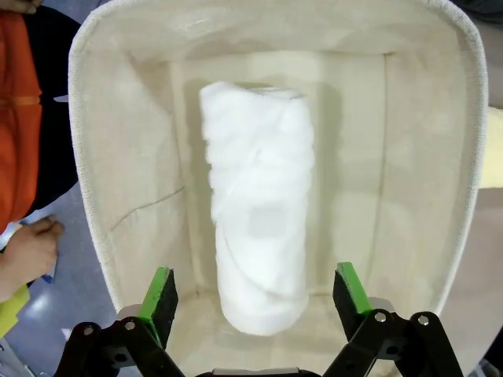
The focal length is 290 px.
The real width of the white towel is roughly 7.7 cm.
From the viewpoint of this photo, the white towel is 20.7 cm away.
